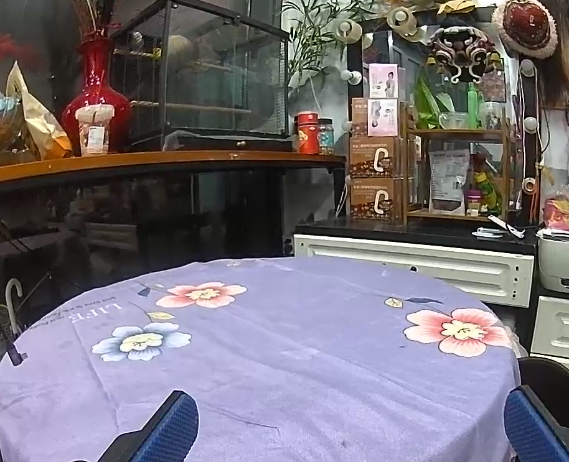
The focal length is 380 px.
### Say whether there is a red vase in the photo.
Yes, a red vase stands on the left.

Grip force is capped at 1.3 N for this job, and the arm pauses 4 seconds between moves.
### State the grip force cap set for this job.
1.3 N

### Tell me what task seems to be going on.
Possibly smoothing or handling the tablecloth

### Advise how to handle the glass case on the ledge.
Gently, avoiding knocks to the glass

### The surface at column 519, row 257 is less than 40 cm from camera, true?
No

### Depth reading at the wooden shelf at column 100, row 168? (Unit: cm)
77.6 cm

